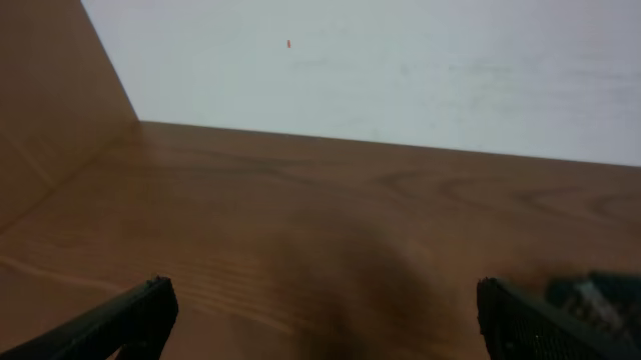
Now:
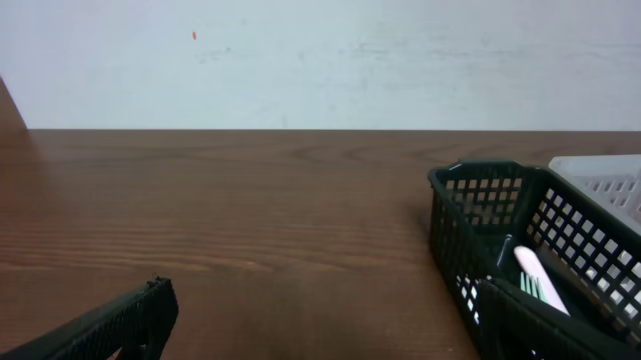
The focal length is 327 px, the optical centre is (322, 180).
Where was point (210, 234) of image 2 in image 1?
[296, 285]
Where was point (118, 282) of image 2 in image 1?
[216, 331]
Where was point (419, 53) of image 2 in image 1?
[551, 74]
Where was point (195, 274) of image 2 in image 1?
[282, 336]
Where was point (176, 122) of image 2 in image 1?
[265, 125]
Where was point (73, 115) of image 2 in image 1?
[174, 111]
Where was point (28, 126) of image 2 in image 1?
[139, 117]
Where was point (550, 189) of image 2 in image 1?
out of view
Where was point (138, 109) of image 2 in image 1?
[231, 111]
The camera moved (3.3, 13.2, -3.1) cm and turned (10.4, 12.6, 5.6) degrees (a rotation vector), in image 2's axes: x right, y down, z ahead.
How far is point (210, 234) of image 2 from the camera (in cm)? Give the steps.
In image 1: (296, 285)
Lens distortion: small
With the camera's turn undone = (296, 285) rotated by (-10.4, -12.6, -5.6) degrees = (231, 368)
Parallax in y = 368 - 234 = 134 px
Pixels from centre = 368 - 180 = 188 px
Depth = (focal length × move down - pixels from centre × move ahead) / parallax = (327 × 13.2 - 188 × (-3.1)) / 134 = (4316.4 - (-582.8)) / 134 = 4899.2 / 134 = 36.6 cm
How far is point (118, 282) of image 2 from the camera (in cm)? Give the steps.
In image 1: (216, 331)
Lens distortion: small
With the camera's turn undone = (216, 331) rotated by (-10.4, -12.6, -5.6) degrees = (132, 449)
Parallax in y = 449 - 282 = 167 px
Pixels from centre = 449 - 180 = 269 px
Depth = (focal length × move down - pixels from centre × move ahead) / parallax = (327 × 13.2 - 269 × (-3.1)) / 167 = (4316.4 - (-833.9)) / 167 = 5150.3 / 167 = 30.8 cm
